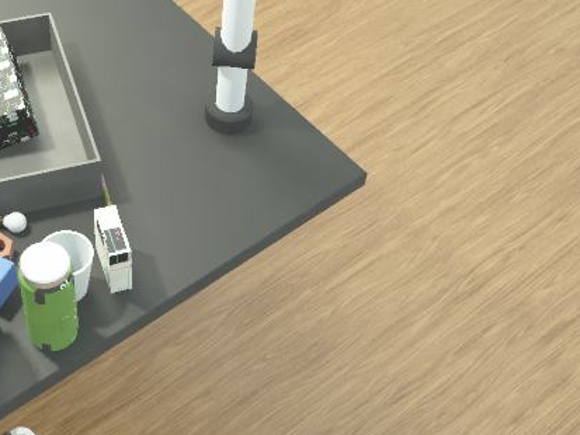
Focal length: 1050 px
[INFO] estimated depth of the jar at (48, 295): 1.17 m
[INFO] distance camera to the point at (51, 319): 1.21 m
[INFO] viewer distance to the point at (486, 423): 2.04 m
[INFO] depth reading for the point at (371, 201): 2.34 m
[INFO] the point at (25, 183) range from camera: 1.35 m
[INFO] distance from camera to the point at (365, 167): 2.39 m
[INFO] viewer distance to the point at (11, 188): 1.35 m
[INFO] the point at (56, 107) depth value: 1.52 m
